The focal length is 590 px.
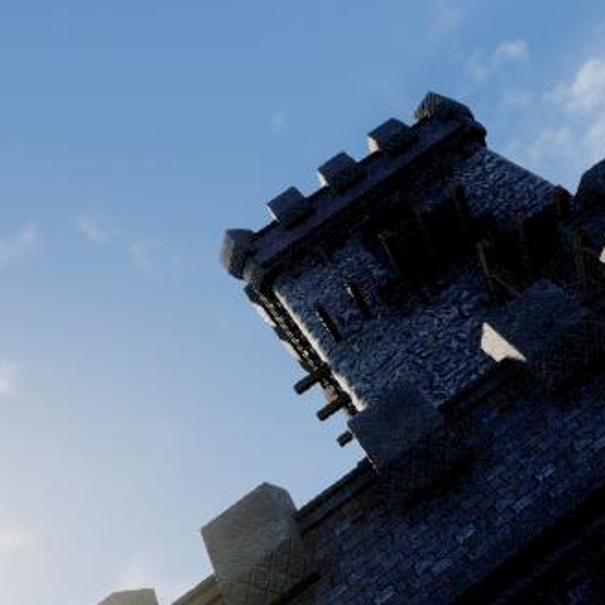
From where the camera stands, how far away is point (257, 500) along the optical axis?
9662mm

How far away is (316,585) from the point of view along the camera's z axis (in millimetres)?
8739

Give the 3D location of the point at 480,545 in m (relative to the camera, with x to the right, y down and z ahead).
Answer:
(2.59, 3.53, 7.99)

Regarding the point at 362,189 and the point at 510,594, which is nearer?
the point at 510,594

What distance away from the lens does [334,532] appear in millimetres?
9199

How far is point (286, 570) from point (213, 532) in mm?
1546

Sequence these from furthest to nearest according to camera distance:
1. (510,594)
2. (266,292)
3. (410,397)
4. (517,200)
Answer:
(266,292) > (517,200) > (410,397) > (510,594)

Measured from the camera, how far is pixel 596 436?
8.26 meters

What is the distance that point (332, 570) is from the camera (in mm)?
8773

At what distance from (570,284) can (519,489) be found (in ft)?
33.0

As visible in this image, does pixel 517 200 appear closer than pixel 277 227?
Yes

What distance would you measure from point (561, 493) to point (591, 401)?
163 cm

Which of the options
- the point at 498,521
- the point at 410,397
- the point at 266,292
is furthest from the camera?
the point at 266,292

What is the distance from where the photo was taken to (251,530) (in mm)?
9325

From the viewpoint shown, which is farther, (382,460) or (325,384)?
(325,384)

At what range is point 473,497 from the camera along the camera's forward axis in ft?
28.0

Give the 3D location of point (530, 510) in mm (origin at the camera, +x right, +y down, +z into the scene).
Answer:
(3330, 3032, 7992)

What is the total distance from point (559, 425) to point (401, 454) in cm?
253

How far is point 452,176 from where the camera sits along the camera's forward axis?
2220 cm

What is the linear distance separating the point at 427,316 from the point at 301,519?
992cm

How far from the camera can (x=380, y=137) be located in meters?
24.3

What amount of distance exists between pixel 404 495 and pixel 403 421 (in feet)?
3.99

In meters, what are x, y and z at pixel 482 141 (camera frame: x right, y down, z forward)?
(7.28, -6.34, 23.50)
